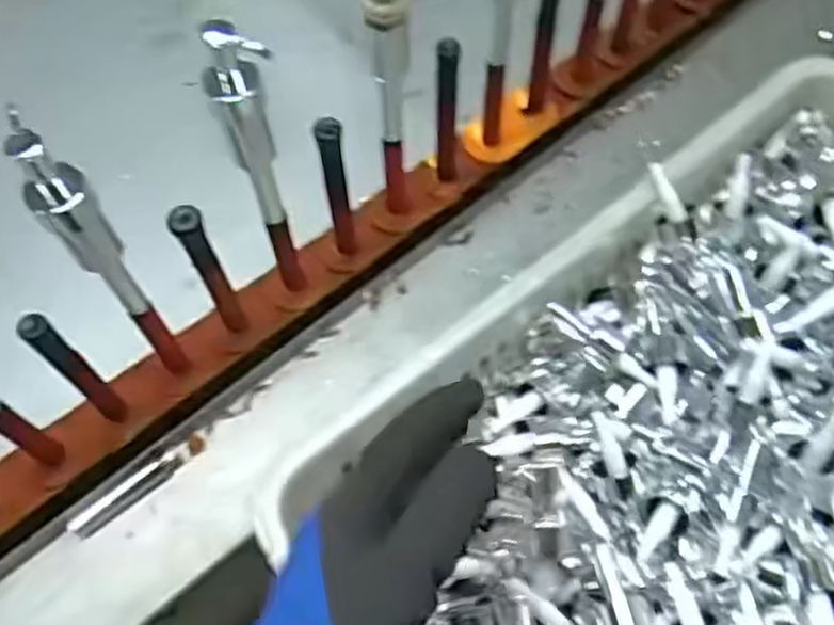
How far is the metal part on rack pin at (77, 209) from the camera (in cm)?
43.1
